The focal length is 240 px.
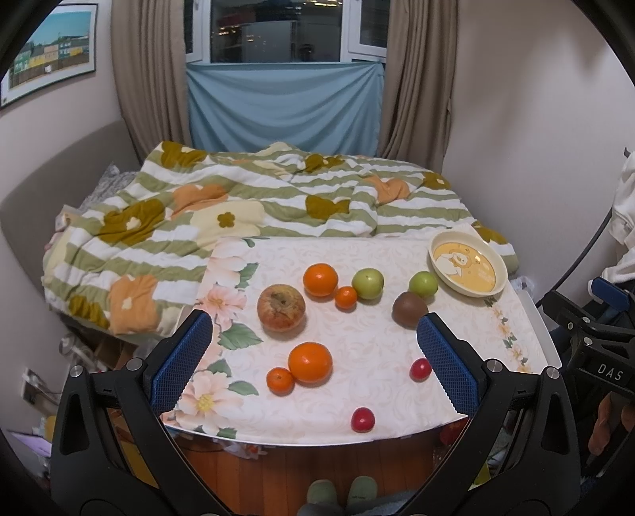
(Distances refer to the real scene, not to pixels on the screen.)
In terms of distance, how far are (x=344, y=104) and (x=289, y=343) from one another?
1.541 metres

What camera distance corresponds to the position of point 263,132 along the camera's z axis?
1.526 meters

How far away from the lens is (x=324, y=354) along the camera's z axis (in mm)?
290

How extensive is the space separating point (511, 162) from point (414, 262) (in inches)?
33.96

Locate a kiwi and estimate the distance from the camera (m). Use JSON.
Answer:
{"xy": [410, 309], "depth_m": 0.354}

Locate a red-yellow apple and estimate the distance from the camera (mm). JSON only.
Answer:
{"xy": [281, 307], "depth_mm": 330}

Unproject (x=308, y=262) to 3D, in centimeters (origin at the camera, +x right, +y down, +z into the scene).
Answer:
(-1.4, 3.9, 47.7)

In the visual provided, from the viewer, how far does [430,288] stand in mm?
380

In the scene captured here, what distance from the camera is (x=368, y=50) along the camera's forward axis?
3.889 ft

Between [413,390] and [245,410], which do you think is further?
[413,390]

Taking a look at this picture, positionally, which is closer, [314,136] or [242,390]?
[242,390]

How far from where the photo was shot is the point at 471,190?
45.43 inches

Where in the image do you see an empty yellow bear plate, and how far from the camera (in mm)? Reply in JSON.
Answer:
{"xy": [468, 268], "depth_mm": 463}

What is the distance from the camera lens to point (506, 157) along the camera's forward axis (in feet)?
2.750

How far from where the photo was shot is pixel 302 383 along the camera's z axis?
0.294 metres

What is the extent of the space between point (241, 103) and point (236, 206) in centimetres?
94.8

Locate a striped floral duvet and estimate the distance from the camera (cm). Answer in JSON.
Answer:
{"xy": [254, 206], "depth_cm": 88.4}

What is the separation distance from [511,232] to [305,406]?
1.123 meters

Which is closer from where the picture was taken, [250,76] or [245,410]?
[245,410]

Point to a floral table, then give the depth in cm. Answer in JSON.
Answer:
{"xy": [357, 341], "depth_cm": 34.7}

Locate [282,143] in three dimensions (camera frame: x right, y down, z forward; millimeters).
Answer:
(-204, -609, 1404)

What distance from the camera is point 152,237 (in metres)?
0.802
